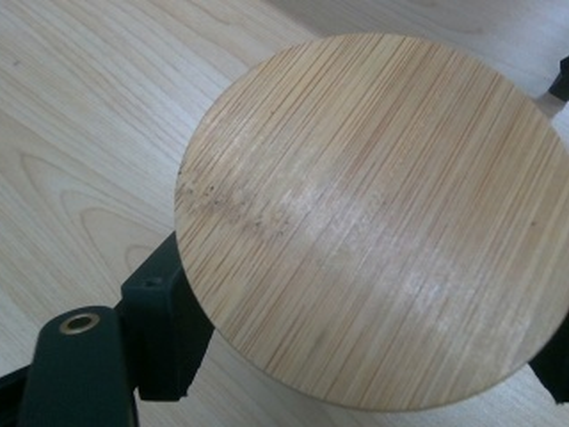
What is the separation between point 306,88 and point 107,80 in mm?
202

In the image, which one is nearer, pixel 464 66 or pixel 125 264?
pixel 464 66

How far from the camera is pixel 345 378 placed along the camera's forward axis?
0.155ft

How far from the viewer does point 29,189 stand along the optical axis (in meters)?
0.203

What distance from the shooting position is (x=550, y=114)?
204mm

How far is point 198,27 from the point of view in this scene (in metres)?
0.238

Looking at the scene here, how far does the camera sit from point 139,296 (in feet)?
0.228

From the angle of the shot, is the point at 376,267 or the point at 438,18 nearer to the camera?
the point at 376,267

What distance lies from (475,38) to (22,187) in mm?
264

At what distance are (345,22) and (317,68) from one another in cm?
19.9

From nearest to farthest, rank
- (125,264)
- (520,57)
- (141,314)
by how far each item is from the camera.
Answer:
1. (141,314)
2. (125,264)
3. (520,57)

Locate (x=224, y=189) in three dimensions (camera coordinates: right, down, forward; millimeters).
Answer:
(-8, -3, 56)

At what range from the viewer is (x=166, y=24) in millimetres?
240

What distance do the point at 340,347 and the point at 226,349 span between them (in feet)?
0.477

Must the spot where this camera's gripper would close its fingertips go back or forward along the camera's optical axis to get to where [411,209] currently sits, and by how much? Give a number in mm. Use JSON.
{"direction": "back", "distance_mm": 58}

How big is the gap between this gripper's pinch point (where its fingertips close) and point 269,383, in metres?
0.098

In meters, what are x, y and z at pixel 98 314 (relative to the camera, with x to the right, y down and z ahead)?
(-0.032, 0.018, 0.070)

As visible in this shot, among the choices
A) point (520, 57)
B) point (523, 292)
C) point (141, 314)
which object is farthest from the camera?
point (520, 57)

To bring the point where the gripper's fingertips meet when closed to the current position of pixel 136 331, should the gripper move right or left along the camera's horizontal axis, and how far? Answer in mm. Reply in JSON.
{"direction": "left", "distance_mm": 46}

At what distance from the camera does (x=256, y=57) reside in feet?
0.744

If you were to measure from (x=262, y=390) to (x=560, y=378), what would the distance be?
135 millimetres

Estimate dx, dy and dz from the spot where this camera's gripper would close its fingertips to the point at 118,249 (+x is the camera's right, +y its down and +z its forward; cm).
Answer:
(-9.8, 0.9, 8.0)

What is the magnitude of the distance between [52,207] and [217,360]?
0.361ft

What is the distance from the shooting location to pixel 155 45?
0.234 metres

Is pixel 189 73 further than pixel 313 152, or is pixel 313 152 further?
pixel 189 73

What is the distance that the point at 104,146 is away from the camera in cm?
21.0

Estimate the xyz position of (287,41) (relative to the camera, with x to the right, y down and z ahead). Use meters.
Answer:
(0.002, -0.102, 0.230)
